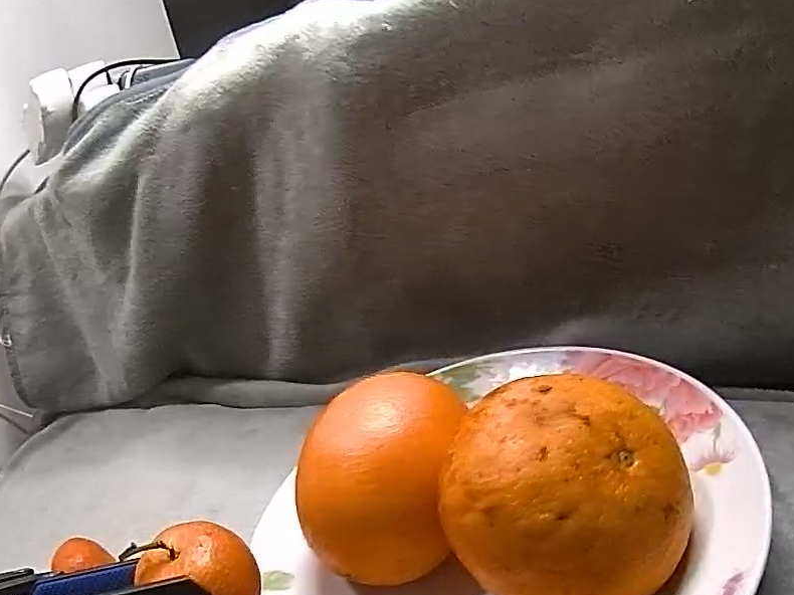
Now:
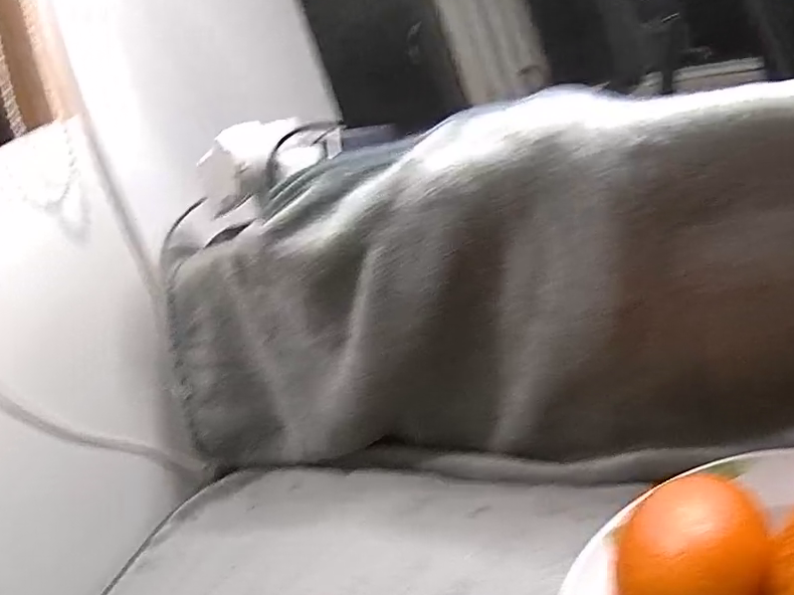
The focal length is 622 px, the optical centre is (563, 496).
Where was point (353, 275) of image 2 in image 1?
[129, 206]
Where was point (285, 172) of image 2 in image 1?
[83, 111]
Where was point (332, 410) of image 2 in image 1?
[123, 345]
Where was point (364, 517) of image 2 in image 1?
[150, 450]
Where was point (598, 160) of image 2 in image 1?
[325, 57]
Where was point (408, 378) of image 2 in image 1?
[183, 305]
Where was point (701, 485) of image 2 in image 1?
[397, 382]
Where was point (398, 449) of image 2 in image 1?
[188, 382]
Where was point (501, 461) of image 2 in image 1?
[274, 385]
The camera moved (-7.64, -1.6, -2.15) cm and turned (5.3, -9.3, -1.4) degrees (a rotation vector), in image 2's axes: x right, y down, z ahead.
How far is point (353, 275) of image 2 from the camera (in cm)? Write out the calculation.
In image 1: (129, 206)
Lens distortion: too large to triangulate
Depth by eye ~ 33.8 cm
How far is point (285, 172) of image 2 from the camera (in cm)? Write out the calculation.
In image 1: (83, 111)
Lens distortion: too large to triangulate
Depth by eye ~ 35.1 cm
